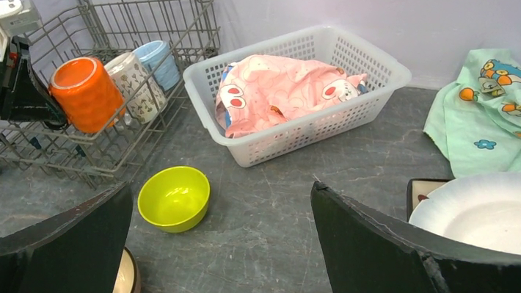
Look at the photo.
To bring the tool in line with the lime-green bowl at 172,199, nudge it left.
To line the gripper up with the white plate at 479,211, it needs to move 26.4 cm right.
In the gripper's forward direction, the gap from the tips to the orange mug measures 26.1 cm.
